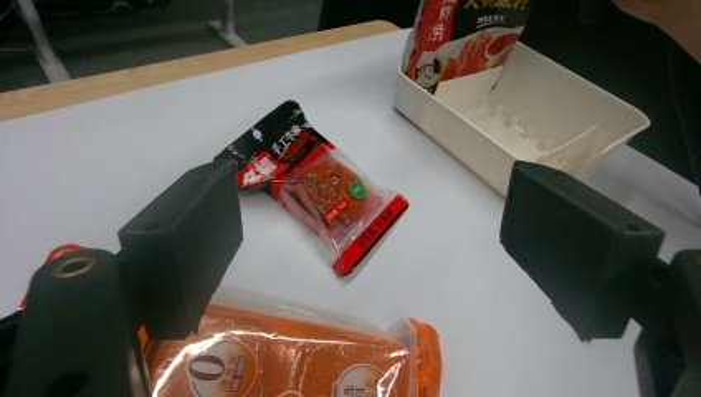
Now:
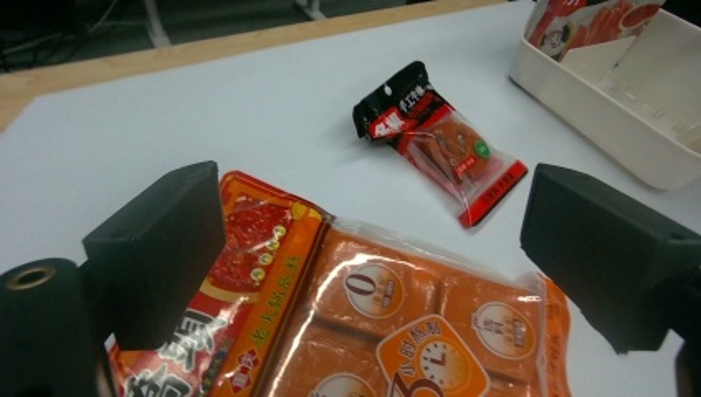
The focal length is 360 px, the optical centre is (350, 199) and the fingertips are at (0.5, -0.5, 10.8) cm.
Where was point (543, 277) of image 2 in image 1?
[417, 322]
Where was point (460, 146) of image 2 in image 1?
[333, 189]
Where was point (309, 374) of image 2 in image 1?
out of view
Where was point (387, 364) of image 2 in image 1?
out of view
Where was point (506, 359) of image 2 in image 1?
out of view
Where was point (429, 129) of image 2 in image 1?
[298, 175]
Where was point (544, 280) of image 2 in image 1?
[417, 326]
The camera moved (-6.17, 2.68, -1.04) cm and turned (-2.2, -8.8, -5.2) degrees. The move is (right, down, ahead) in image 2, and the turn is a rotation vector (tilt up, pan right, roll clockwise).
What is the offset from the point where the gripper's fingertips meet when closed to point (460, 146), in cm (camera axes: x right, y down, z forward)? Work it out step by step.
Match in image 1: (333, 189)
Lens distortion: small
Corrected for the turn = (333, 189) rotated by (2.2, 8.8, 5.2) degrees = (390, 176)
Disparity in x = 390 − 460 = -70 px
Pixels from centre = 390 − 350 = 40 px
Depth = (focal length × move right − pixels from centre × move ahead) ÷ disparity = (360 × (-6.17) − 40 × (-1.04)) ÷ (-70) = (-2221.2 − (-41.6)) ÷ (-70) = -2179.6 ÷ (-70) = 31.1 cm
Right of the camera = (x − centre x) × depth ÷ focal length = (460 − 350) × 31.1 ÷ 360 = 9.5 cm
Down from the camera = (y − centre y) × depth ÷ focal length = (146 − 199) × 31.1 ÷ 360 = -4.6 cm
Offset = (right, down, depth) − fingertips = (9.5, -4.6, 31.1) − (0.5, -0.5, 10.8) = (9.0, -4.1, 20.3) cm
Between the fingers? no
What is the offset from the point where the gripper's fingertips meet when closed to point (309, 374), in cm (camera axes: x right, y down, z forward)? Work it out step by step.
Match in image 1: out of view, so can't triangulate
Depth ≈ 18.4 cm
Right of the camera = (x − centre x) × depth ÷ focal length = (309 − 350) × 18.4 ÷ 360 = -2.1 cm
Down from the camera = (y − centre y) × depth ÷ focal length = (374 − 199) × 18.4 ÷ 360 = 8.9 cm
Offset = (right, down, depth) − fingertips = (-2.1, 8.9, 18.4) − (0.5, -0.5, 10.8) = (-2.6, 9.4, 7.6) cm
Between the fingers? no
